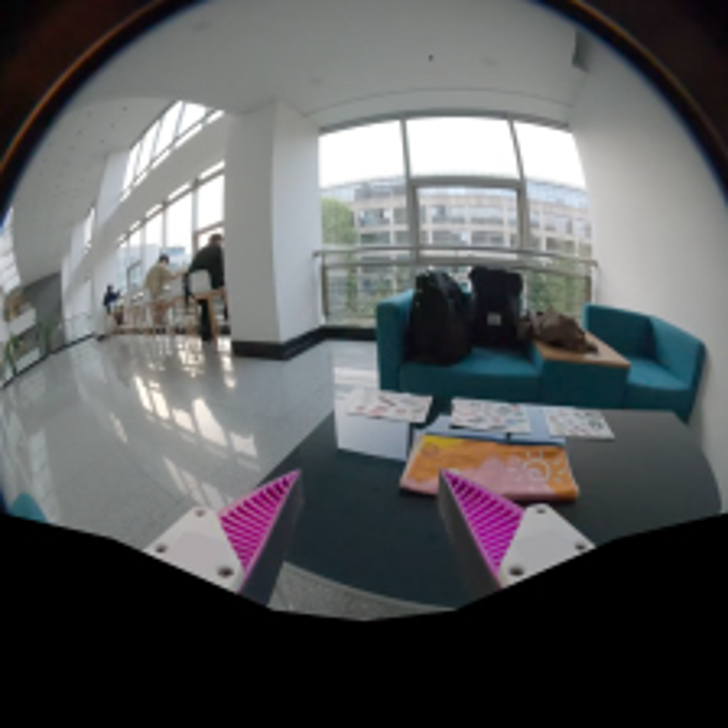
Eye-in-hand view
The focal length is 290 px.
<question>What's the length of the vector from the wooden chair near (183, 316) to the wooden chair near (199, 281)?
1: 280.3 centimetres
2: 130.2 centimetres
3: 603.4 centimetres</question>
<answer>2</answer>
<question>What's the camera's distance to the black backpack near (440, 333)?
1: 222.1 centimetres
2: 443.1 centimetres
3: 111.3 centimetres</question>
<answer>3</answer>
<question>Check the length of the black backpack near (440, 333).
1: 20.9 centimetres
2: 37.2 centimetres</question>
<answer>2</answer>
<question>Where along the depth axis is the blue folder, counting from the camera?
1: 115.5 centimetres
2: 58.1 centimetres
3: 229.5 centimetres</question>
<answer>2</answer>
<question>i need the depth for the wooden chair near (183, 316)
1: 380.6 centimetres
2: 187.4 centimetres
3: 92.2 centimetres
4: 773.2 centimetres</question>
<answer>1</answer>
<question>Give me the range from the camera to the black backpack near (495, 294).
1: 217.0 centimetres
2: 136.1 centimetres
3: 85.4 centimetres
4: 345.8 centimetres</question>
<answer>2</answer>
